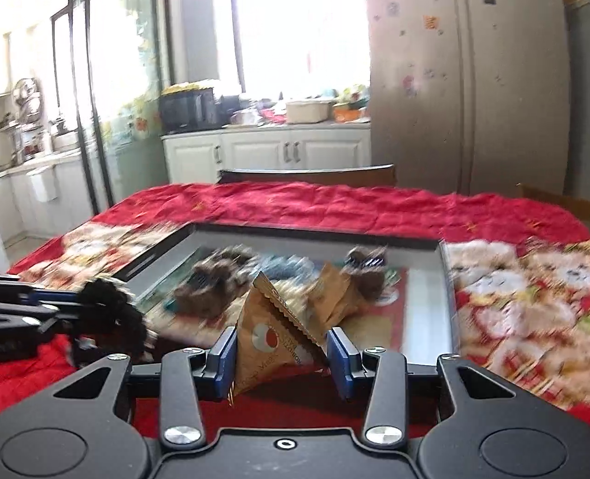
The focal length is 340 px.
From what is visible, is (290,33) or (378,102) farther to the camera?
(290,33)

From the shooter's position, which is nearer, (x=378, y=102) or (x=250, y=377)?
(x=250, y=377)

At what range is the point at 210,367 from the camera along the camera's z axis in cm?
9.3

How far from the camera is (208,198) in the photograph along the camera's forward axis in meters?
0.65

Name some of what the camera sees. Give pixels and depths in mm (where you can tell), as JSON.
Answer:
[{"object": "black braided hair tie", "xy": [116, 307]}, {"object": "red patterned cloth", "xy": [540, 312], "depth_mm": 268}, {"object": "tan pyramid sachet", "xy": [338, 298], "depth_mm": 270}]

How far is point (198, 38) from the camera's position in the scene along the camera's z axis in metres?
2.14

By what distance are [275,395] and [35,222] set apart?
11.936ft

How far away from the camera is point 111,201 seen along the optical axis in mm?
1845

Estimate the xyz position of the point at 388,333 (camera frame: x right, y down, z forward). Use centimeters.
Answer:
(7.7, 7.7, 26.9)

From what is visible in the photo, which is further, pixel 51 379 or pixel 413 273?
pixel 413 273

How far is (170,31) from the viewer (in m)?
2.09

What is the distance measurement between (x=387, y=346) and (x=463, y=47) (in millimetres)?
1354

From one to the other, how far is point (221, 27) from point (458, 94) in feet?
5.70

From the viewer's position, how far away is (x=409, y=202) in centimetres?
56.9

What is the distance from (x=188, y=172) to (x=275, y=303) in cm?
218.8

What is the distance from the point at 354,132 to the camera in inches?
68.58

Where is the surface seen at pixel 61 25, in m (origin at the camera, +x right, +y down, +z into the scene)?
(-2.461, -2.344, 2.499)

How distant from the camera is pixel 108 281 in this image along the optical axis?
0.600ft
